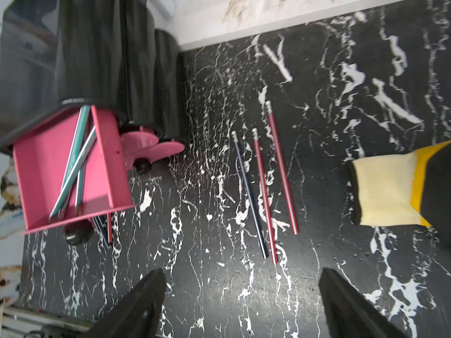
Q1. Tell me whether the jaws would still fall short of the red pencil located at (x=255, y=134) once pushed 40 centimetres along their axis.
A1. no

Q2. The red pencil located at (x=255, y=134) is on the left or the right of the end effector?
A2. right

